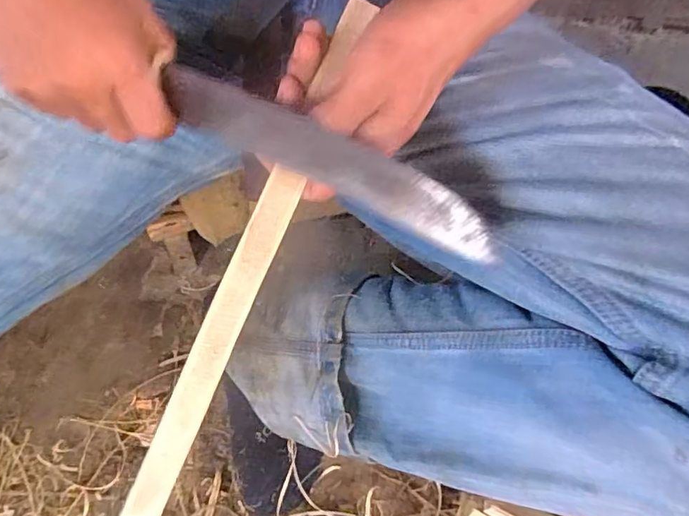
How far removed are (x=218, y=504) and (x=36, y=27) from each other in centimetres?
40.7

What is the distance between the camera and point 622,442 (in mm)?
284

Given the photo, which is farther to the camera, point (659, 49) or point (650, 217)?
point (659, 49)

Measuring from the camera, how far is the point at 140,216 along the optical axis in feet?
1.247

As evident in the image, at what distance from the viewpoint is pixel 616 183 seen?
0.298m

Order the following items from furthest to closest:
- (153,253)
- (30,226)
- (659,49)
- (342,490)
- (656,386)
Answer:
1. (659,49)
2. (153,253)
3. (342,490)
4. (30,226)
5. (656,386)

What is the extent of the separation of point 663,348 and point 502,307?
0.283 feet

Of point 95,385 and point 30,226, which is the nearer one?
point 30,226

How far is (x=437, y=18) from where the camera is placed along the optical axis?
26.9 centimetres

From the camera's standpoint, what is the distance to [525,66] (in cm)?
33.9

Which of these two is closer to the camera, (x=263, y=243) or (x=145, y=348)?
(x=263, y=243)

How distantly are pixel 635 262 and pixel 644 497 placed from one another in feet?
0.410

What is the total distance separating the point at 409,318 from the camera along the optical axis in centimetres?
35.9

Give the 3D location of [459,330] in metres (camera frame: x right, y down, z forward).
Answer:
(0.069, 0.045, 0.335)

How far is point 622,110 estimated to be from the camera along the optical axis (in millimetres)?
316

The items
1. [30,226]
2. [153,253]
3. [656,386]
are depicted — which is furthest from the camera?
[153,253]

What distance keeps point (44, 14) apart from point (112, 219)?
0.516ft

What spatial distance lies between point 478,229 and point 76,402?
0.433 metres

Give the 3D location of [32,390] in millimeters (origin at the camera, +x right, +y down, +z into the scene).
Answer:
(-315, 134, 500)

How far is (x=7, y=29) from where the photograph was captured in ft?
0.834

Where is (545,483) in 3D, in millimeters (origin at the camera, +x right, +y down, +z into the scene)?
(118, 136, 324)

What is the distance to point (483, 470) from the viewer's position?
34.6 cm

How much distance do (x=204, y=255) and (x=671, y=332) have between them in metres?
0.437
